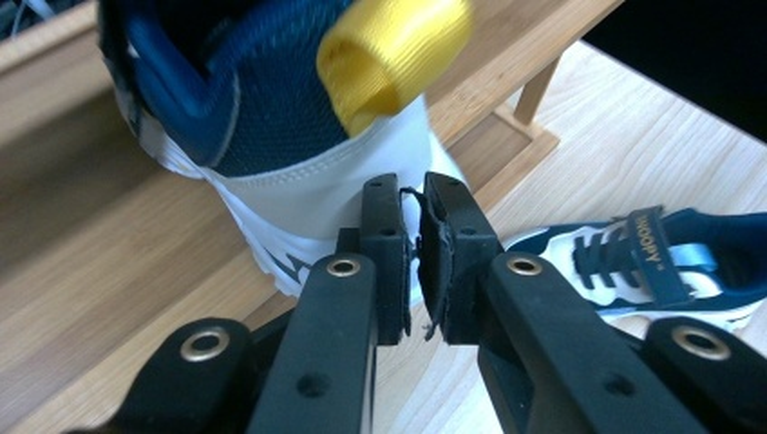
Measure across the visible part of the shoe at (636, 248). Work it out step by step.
Physical span ≈ 7.5 cm
Edge pixels: (631, 314), (639, 211)
Span in pixels = sqrt((639 - 631)^2 + (314 - 211)^2) = 103 px
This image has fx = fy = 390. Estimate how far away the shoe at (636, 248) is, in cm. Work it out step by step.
Depth = focal length * physical span / span in pixels = 390 * 7.5 / 103 = 28.4 cm
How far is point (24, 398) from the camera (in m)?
0.141
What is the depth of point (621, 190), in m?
0.395
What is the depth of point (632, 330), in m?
0.325
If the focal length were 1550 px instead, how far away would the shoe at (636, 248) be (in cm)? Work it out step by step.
Depth = focal length * physical span / span in pixels = 1550 * 7.5 / 103 = 112.9 cm
